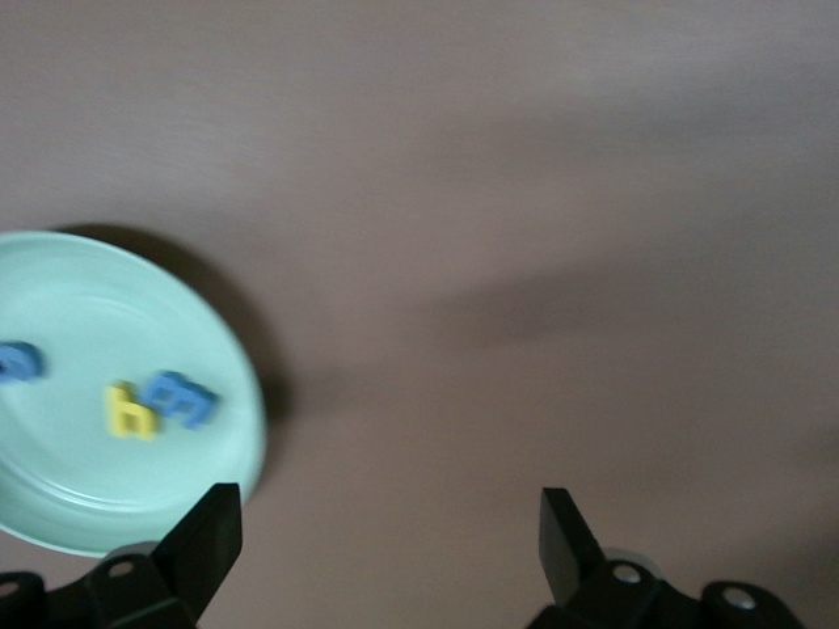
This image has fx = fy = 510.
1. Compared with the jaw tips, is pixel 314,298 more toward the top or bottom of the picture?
Pixel 314,298 is closer to the top edge than the jaw tips.
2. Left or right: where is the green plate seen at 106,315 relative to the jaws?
Going by the photo, left.
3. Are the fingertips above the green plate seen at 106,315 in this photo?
No.
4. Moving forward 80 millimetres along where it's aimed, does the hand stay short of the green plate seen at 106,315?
Yes.
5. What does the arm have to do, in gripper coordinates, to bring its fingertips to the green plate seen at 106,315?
It's 167 millimetres to the left, 54 millimetres up and 123 millimetres forward in the gripper's frame.
